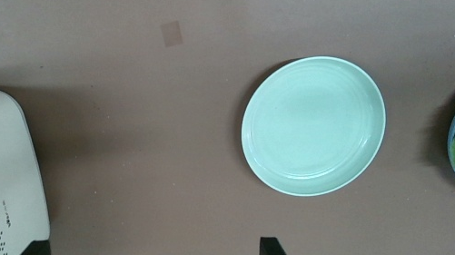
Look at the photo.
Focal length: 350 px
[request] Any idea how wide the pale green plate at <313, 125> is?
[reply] 19.9 cm
